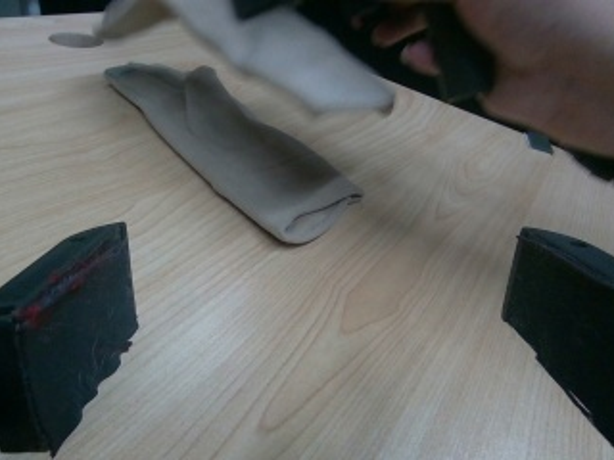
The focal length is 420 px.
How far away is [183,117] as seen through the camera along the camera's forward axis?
0.30m

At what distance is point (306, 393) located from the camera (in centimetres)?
15.8

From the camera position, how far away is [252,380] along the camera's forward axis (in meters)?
0.16

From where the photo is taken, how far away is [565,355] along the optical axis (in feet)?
0.26

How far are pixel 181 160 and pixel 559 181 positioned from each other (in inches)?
12.40

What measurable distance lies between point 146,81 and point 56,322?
0.31m

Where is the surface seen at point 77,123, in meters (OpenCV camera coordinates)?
(-0.159, -0.074, 0.277)

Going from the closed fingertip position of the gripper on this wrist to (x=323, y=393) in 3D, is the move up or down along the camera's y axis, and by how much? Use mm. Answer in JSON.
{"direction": "down", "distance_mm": 55}

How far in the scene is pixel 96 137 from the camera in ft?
0.88

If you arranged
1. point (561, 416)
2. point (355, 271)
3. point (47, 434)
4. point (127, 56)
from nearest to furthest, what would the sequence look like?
point (47, 434), point (561, 416), point (355, 271), point (127, 56)

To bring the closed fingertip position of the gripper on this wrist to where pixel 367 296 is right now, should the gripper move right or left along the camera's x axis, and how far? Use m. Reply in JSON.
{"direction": "right", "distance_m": 0.027}

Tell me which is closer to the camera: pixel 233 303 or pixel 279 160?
pixel 233 303

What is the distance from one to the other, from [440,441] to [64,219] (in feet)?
0.64

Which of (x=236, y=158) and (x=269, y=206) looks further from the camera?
(x=236, y=158)

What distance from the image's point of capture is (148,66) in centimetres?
35.4

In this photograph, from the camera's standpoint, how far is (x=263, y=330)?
0.18 metres

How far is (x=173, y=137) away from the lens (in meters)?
0.28

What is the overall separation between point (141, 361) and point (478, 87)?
0.620 feet

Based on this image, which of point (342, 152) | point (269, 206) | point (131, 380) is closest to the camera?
point (131, 380)

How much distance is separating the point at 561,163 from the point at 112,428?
42.4 centimetres

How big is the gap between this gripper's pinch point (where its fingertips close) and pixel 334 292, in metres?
0.09

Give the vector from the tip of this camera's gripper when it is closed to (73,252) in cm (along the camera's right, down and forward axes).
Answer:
(-4.5, -0.3, -4.0)

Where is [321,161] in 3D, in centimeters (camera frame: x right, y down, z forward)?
(1.0, -4.8, 29.6)

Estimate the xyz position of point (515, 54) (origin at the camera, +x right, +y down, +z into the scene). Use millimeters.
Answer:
(88, -74, 181)

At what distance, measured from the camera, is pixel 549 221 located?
309mm

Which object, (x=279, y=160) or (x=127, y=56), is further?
(x=127, y=56)
